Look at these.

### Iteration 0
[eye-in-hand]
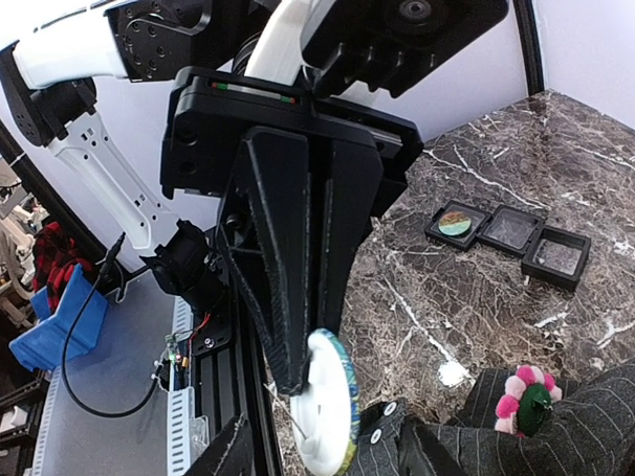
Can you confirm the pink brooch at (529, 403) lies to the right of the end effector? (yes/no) yes
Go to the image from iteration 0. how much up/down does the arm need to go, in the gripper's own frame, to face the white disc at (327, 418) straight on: You need 11 mm up.

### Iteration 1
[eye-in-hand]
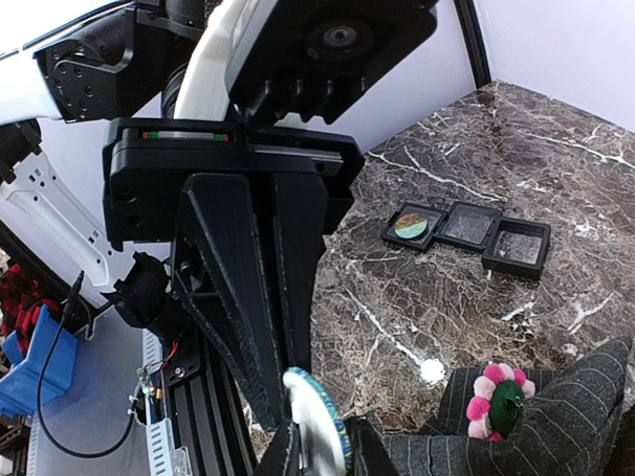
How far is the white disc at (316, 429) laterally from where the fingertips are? 3 mm to the left to line up with the white disc at (316, 429).
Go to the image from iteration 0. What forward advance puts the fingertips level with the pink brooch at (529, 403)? 73 mm.
